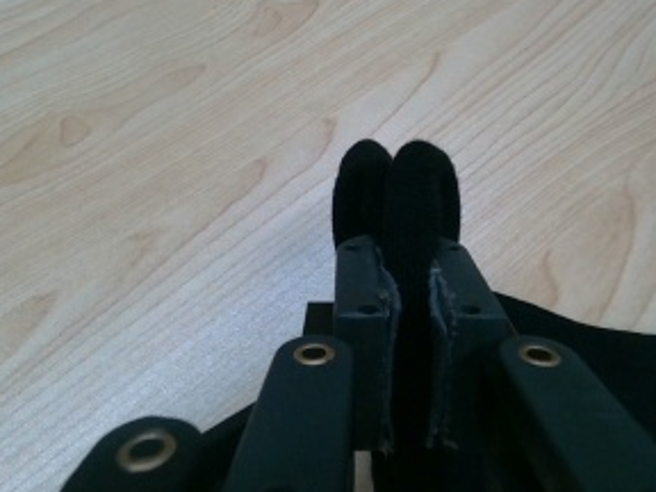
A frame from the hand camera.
Find the real distance, not the image one, between the point at (372, 315) and the black fabric near (397, 199). Answer: Approximately 3.1 cm.
Between the black fabric near (397, 199) and the point at (60, 386), which is nearer the lens? Answer: The black fabric near (397, 199).
Can you estimate how far the point at (622, 306) is from the point at (406, 338)? Answer: Approximately 11.2 cm.
Taking depth into account, what's the distance between the point at (509, 411) and the point at (638, 244)? Answer: Approximately 14.1 cm.
Length of the straight line joining the point at (60, 386) and the point at (465, 64)? Answer: Approximately 19.9 cm.
i need the depth for the point at (638, 244) Answer: Approximately 17.3 cm.
